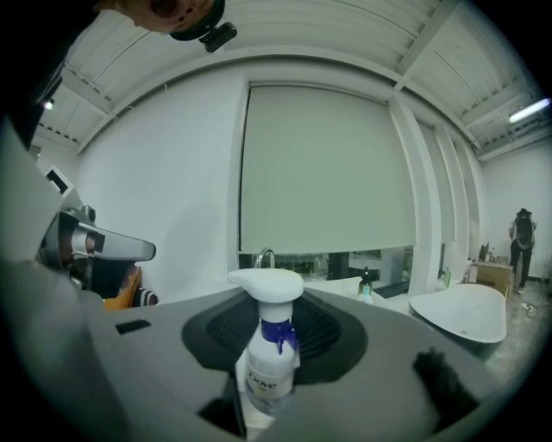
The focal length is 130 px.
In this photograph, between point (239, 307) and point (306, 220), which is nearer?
point (239, 307)

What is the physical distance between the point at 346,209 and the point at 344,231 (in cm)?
15.8

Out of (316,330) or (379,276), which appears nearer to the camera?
(316,330)

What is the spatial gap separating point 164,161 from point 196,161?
0.971 feet

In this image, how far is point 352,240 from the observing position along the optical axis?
0.84 metres

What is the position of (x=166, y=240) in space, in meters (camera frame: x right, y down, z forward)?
(-0.716, 0.118, 0.662)

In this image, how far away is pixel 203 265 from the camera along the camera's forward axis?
65.8cm

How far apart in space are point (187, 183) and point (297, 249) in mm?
809

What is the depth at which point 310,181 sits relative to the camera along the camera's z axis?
0.86 metres

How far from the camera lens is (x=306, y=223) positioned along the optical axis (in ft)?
2.78

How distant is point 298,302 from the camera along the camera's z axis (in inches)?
3.46

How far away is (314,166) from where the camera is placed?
2.849 ft

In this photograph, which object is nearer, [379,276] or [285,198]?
[285,198]

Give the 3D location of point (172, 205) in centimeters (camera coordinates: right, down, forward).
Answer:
(-67.1, -10.4, 67.2)

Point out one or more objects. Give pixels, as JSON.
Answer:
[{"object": "white spray bottle", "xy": [272, 363]}]

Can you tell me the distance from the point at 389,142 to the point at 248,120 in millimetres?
1294

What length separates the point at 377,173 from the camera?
0.87 metres

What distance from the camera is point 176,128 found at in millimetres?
703
